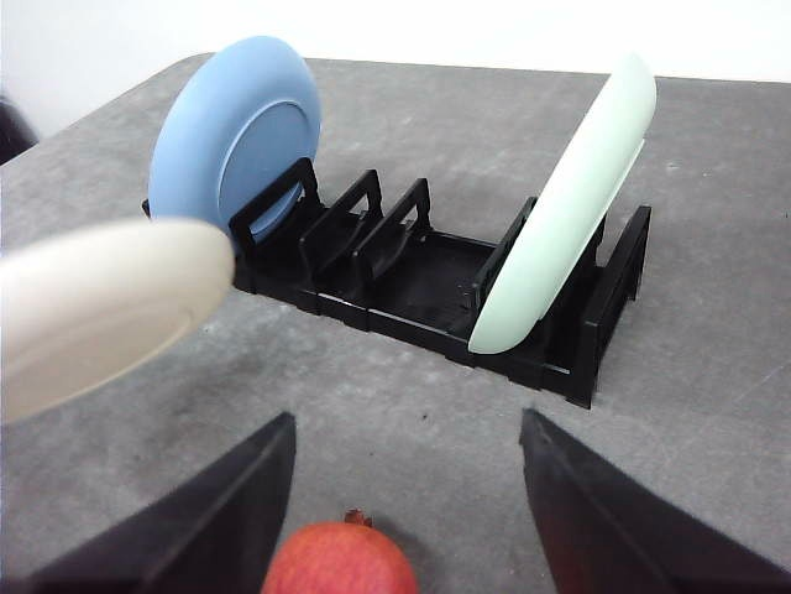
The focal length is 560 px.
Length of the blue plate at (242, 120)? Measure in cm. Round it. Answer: 17 centimeters, roughly.
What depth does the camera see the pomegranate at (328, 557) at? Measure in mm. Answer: I'd say 249 millimeters.
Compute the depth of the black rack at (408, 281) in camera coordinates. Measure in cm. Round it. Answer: Somewhere near 47 centimeters.
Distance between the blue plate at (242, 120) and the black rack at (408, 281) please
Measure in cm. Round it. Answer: Approximately 18 centimeters.
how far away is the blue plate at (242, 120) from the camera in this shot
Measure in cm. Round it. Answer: Close to 41 centimeters.
